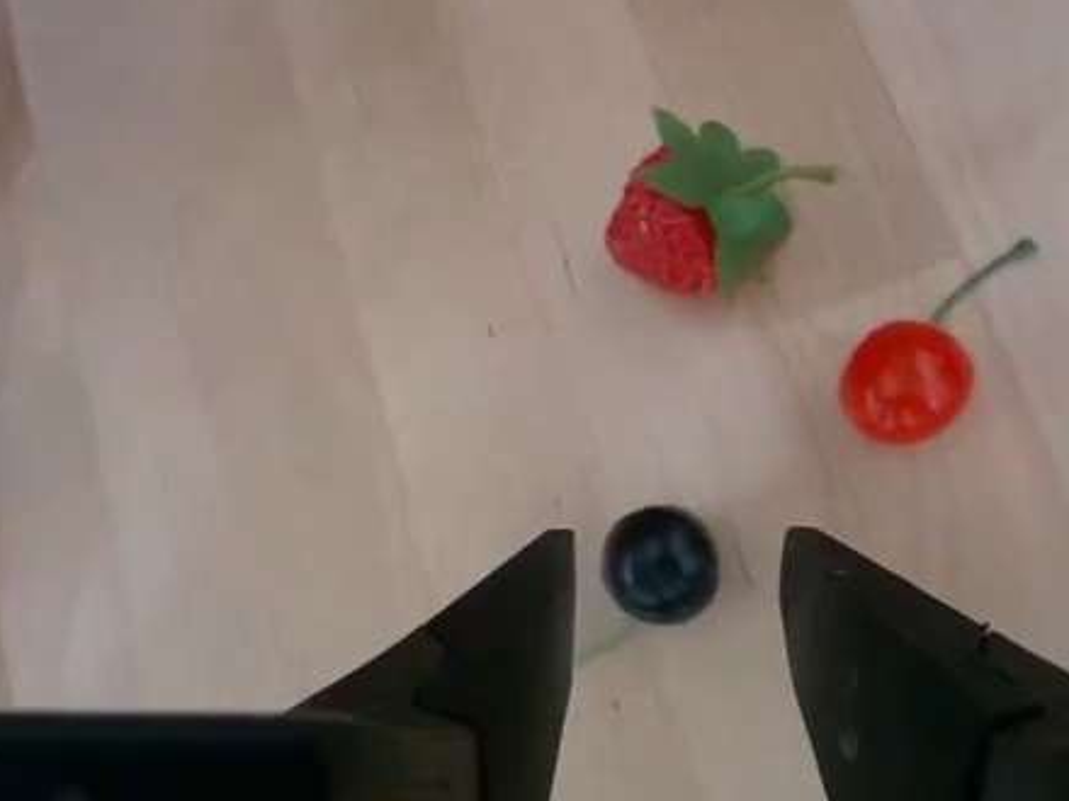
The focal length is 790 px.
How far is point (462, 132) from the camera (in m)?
0.200
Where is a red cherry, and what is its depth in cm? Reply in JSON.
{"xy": [907, 384], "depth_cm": 14.5}
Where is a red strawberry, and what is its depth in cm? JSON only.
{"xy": [688, 217], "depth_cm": 15.5}
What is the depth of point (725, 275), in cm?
15.8
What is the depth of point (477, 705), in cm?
6.2
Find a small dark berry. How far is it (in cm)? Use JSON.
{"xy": [662, 564], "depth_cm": 15.4}
